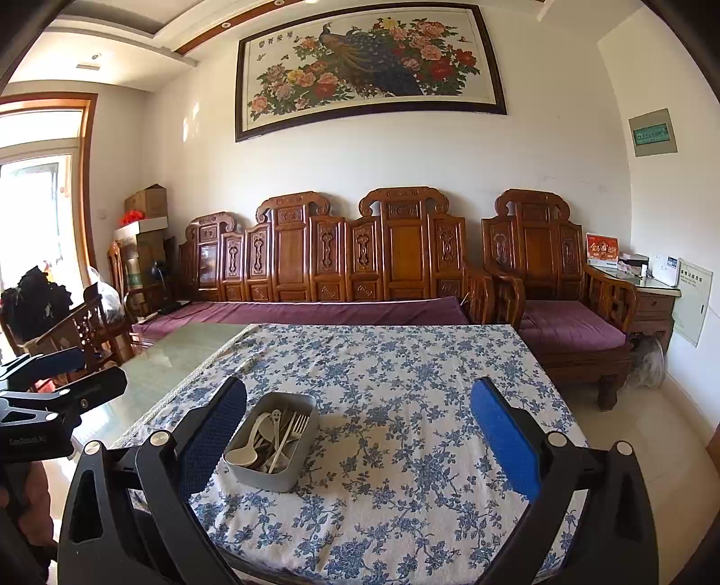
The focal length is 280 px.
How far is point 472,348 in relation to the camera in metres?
0.76

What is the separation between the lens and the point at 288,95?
1426 millimetres

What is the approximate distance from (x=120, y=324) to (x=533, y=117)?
121.42 inches

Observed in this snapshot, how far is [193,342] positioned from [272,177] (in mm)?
1227

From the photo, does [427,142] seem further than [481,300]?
Yes

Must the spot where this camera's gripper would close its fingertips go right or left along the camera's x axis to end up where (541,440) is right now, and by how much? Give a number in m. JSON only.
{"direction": "right", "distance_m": 0.056}

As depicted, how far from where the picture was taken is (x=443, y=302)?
4.709 ft

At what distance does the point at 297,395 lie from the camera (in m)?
0.54

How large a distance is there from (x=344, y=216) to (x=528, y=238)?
112.1 centimetres

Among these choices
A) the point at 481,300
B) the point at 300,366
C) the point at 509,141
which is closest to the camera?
the point at 300,366

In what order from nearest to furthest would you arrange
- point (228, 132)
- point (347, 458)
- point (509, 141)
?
point (347, 458) < point (509, 141) < point (228, 132)

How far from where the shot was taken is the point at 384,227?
1.55 m

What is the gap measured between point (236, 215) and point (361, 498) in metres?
1.92

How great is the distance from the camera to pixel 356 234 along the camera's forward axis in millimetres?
1591

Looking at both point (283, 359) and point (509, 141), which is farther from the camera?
point (509, 141)

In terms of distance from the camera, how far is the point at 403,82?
1.28 meters

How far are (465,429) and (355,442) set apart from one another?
210 millimetres

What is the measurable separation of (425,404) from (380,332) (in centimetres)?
38.8

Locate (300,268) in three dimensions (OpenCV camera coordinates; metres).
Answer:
(-0.359, -0.216, 1.682)

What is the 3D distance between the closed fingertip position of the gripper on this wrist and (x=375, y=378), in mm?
555

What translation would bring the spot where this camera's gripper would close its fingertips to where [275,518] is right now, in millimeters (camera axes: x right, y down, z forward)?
(-124, 282, 178)

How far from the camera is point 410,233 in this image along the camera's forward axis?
152.3 centimetres

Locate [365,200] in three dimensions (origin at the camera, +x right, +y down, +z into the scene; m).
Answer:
(0.042, -0.601, 1.545)

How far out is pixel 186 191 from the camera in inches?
70.80

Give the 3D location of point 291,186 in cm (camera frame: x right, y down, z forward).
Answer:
(-43.4, -76.0, 164.4)

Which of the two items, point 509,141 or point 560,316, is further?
point 509,141

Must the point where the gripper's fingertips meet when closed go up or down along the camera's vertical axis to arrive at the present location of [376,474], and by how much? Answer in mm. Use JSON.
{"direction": "down", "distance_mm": 242}
